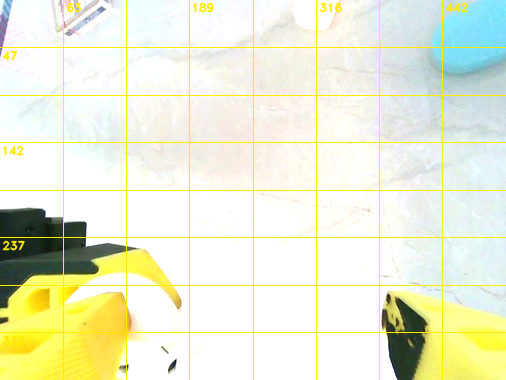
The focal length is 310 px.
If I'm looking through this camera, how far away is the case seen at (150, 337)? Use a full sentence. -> Along the camera's viewing axis, the case seen at (150, 337) is 9.7 cm out.
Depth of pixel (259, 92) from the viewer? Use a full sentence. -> Pixel (259, 92) has a depth from the camera of 30.1 cm.
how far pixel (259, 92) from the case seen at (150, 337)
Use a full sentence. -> The distance from pixel (259, 92) to the case seen at (150, 337) is 25.1 cm.
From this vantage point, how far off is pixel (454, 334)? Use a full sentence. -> Relative to the camera, pixel (454, 334) sits at a depth of 6.4 cm.
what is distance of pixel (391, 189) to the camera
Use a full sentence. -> From where the picture was taken, pixel (391, 189) is about 24.8 cm away.
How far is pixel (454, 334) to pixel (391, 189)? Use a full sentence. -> distance from pixel (454, 334) to pixel (391, 189) is roughly 20.0 cm
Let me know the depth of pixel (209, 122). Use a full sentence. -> The distance from the camera to pixel (209, 122) comes out to 32.6 cm.
